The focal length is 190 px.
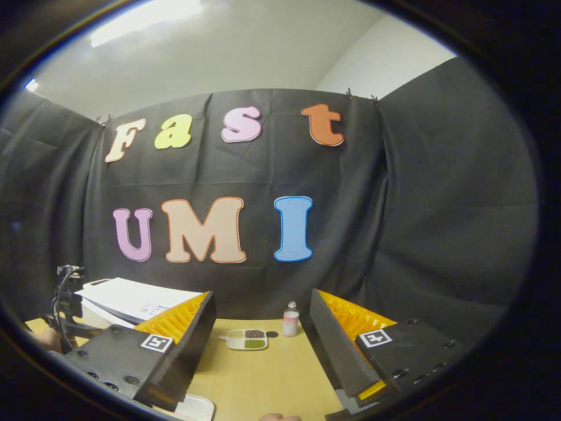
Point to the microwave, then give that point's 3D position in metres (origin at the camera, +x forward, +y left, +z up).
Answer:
(137, 298), at (0.407, 0.458, -0.330)

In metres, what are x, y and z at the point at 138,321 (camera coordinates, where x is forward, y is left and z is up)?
(0.298, 0.368, -0.340)

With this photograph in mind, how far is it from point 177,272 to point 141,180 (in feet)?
1.752

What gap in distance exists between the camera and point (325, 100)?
829 mm

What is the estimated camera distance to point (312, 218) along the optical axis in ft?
2.599

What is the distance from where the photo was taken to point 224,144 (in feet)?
2.531

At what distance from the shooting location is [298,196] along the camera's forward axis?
78.7cm

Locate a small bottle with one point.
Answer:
(290, 319)

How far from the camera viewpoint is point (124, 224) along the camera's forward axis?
0.694 meters

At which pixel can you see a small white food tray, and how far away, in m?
(246,339), 0.562 m

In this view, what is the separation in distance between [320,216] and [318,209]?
0.116 feet

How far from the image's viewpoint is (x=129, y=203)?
703 millimetres

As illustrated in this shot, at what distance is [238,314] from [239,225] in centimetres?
48.2

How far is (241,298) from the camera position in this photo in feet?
2.425

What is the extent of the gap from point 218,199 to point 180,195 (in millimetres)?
183

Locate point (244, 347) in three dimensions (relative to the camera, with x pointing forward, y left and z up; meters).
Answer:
(0.506, 0.115, -0.580)

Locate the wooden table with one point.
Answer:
(265,374)

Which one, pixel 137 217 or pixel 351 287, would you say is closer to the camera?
pixel 137 217

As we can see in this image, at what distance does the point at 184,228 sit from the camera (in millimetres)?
722
